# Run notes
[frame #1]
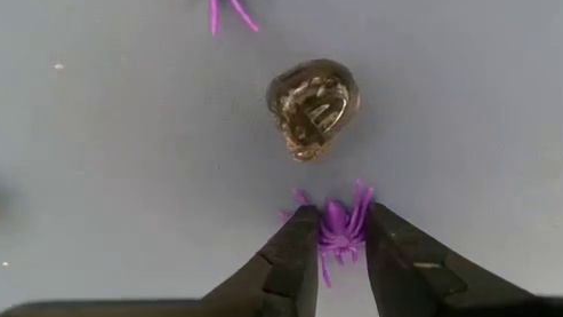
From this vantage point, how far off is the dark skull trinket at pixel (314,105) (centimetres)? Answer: 8.4 cm
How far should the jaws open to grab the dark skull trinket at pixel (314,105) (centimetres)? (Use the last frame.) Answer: 2.0 cm
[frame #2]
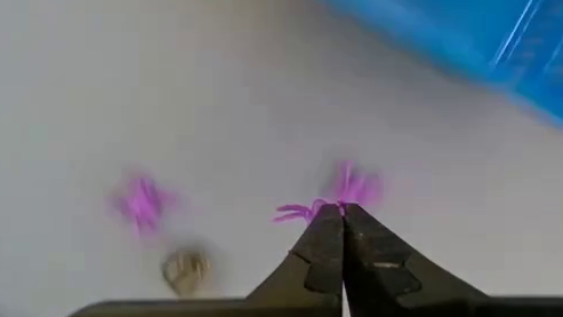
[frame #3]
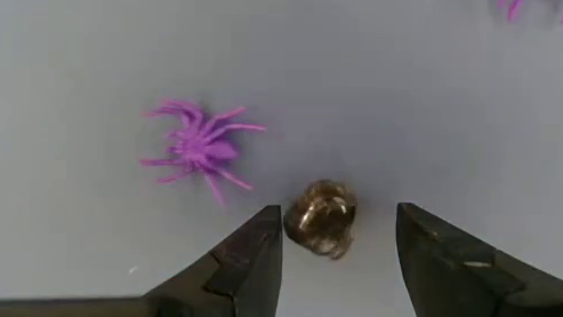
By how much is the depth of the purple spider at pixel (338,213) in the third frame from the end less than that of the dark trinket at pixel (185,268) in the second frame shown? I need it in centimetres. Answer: 8.0 cm
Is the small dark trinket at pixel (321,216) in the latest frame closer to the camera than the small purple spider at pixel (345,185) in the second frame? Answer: Yep
